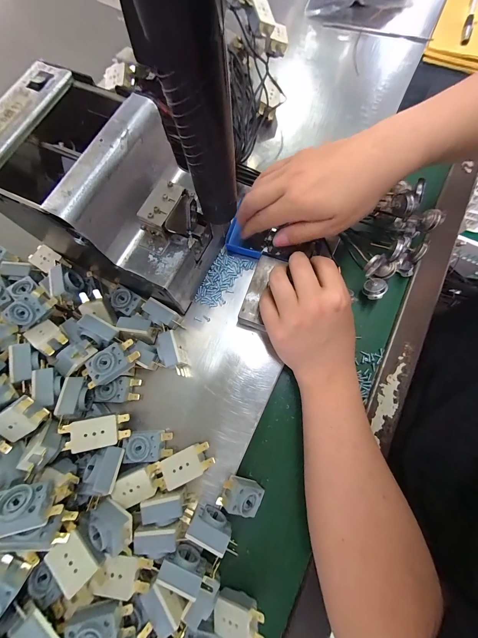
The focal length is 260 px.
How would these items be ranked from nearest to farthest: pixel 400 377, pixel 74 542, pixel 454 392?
1. pixel 74 542
2. pixel 454 392
3. pixel 400 377

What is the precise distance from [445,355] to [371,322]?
3.15 inches

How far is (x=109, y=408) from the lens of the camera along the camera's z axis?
0.272m

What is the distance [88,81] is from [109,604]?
429mm

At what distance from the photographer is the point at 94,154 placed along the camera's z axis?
0.190m

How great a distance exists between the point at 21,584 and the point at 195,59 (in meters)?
0.364

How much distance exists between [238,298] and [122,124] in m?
0.188

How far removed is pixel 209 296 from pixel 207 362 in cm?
7.8

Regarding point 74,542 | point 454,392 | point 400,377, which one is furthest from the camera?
point 400,377

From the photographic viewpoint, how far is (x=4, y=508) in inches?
7.37

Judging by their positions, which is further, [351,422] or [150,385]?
[150,385]

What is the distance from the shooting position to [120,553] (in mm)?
214

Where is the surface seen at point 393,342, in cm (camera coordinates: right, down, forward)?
(18.6, 2.8, 31.0)

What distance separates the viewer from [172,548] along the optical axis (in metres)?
0.218

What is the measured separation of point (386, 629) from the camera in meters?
0.181

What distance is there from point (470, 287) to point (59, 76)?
1.054 m

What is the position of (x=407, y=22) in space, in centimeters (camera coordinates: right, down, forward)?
(29.3, -51.4, 44.6)

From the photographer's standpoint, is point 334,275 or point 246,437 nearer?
point 334,275

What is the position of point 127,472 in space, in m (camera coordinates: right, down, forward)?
(-0.105, 0.144, 0.242)

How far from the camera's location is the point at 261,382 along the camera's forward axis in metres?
0.279

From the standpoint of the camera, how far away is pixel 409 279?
0.328m

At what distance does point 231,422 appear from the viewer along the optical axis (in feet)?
0.887

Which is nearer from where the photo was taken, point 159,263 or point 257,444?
point 159,263
